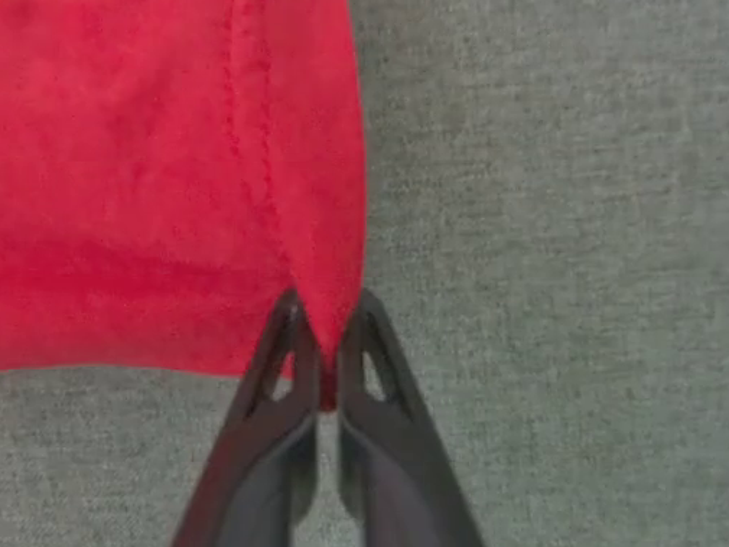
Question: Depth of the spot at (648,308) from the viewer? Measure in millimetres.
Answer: about 129mm

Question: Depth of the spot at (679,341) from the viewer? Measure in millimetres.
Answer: about 130mm

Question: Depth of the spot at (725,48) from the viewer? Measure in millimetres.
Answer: about 120mm

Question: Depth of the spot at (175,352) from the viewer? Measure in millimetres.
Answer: about 128mm

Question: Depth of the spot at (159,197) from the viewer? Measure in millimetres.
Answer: about 117mm

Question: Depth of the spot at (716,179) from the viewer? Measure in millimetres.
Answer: about 124mm

